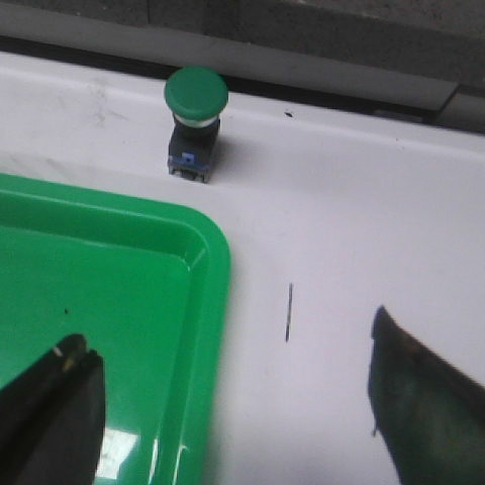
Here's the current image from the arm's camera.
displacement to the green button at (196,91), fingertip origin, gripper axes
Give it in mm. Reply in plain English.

Roughly 20 mm to the left, 45 mm up and 204 mm forward.

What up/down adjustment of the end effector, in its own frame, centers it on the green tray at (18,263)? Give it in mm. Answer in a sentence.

The up/down offset of the green tray at (18,263) from the tool axis, in the gripper's own frame, is 57 mm down.

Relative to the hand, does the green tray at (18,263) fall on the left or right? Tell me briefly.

Hmm, left.

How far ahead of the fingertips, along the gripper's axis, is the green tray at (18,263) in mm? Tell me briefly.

Estimated 185 mm.

